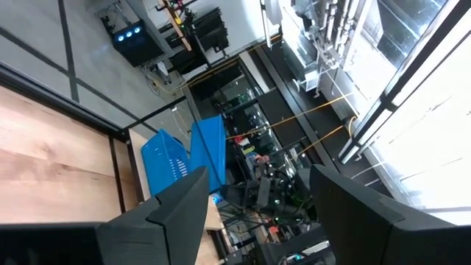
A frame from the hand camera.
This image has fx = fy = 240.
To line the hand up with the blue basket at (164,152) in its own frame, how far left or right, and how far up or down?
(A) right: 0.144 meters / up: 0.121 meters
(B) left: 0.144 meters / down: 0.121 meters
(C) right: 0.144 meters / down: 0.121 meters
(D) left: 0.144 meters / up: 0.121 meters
(B) left: 0.144 meters / down: 0.121 meters
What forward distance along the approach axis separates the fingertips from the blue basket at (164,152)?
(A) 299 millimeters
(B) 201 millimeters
(A) 299 millimeters
